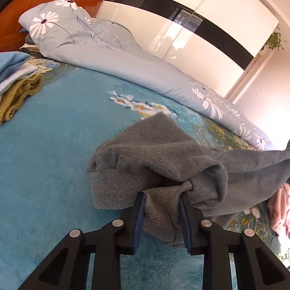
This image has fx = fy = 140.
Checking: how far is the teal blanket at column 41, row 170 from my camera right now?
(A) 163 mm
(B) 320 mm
(A) 163 mm
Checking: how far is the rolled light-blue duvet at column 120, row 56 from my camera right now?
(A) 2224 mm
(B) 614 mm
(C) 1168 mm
(B) 614 mm
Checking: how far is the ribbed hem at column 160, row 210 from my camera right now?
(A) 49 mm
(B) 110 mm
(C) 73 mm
(B) 110 mm
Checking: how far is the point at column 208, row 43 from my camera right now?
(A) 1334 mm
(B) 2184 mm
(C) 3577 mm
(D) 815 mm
(A) 1334 mm
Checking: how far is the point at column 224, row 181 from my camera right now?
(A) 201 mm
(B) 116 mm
(B) 116 mm
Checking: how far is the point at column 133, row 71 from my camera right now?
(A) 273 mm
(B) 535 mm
(B) 535 mm
